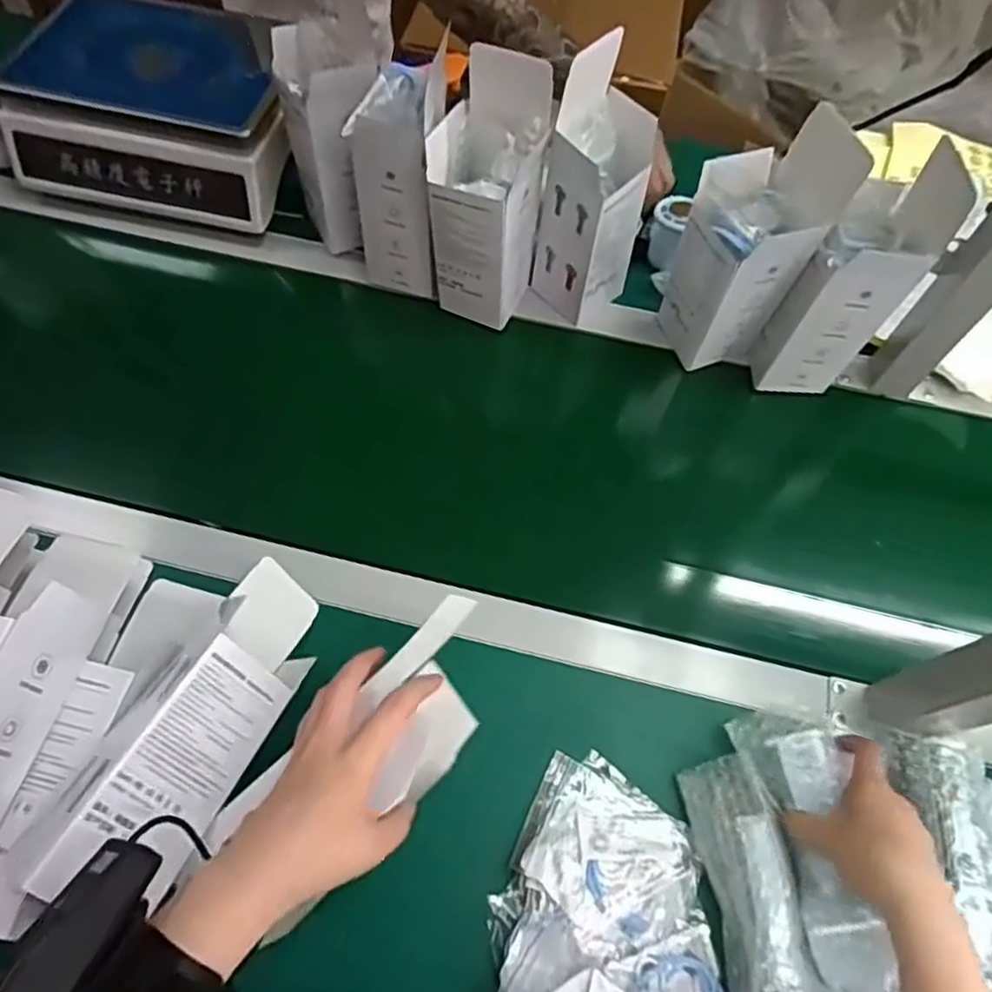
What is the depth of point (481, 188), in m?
0.598
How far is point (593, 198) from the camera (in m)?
0.604
